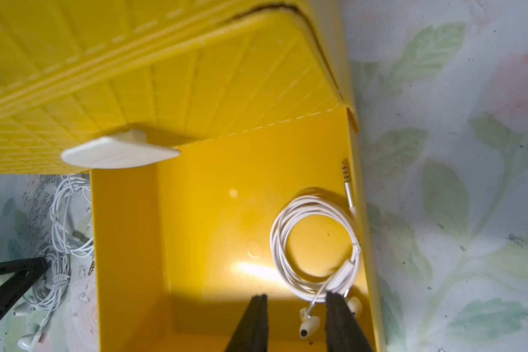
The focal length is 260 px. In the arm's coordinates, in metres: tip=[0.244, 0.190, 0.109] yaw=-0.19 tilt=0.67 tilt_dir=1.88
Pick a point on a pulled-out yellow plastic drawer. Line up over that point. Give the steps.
Pulled-out yellow plastic drawer: at (184, 214)
Going straight down, the gripper lands at: (339, 248)
Gap right in the picture ≈ -0.134 m
Gap up in the picture ≈ 0.016 m
Picture right, in the arm's axes = (cos(yaw), sin(yaw)) = (cos(-0.19), sin(-0.19)) = (0.982, -0.189)
Picture up, in the arm's axes = (-sin(yaw), cos(yaw)) = (0.189, 0.982)
Move = gap right × picture right + gap up × picture up = -0.134 × (0.982, -0.189) + 0.016 × (0.189, 0.982) = (-0.129, 0.041) m
Goal = tip + move = (0.244, 0.190) + (-0.129, 0.041) = (0.115, 0.231) m
Length of the move = √((-0.129)² + 0.041²) = 0.135 m
Lined up already (within 0.02 m)? 0.135 ≥ 0.02, so no
